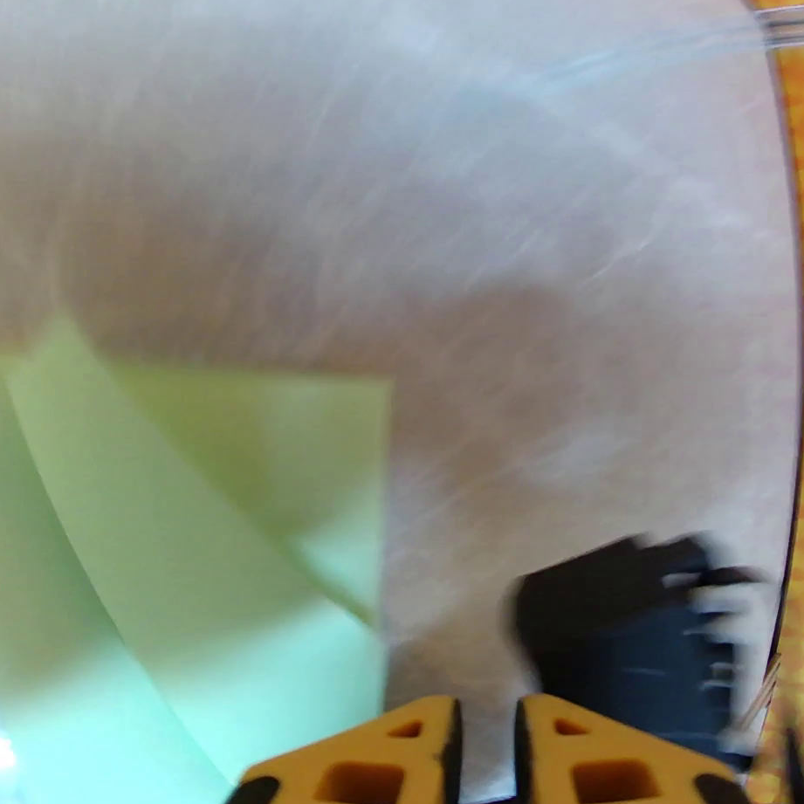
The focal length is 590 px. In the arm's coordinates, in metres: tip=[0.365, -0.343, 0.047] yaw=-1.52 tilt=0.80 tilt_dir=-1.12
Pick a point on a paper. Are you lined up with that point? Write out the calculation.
Paper: at (216, 505)
Spot straight below the gripper: (291, 589)
Gap right in the image: about -0.015 m
Gap up in the image: about 0.024 m
Image right, in the arm's axes = (cos(yaw), sin(yaw)) = (cos(-1.52), sin(-1.52)) = (0.051, -0.999)
Image up, in the arm's axes = (-sin(yaw), cos(yaw)) = (0.999, 0.051)
Move = gap right * image right + gap up * image up = -0.015 * (0.051, -0.999) + 0.024 * (0.999, 0.051) = (0.023, 0.016) m
Target = tip + move = (0.365, -0.343) + (0.023, 0.016) = (0.388, -0.327) m
Length of the move = sqrt(0.023^2 + 0.016^2) = 0.028 m
Lined up (within 0.02 m)? 0.028 >= 0.02, so no
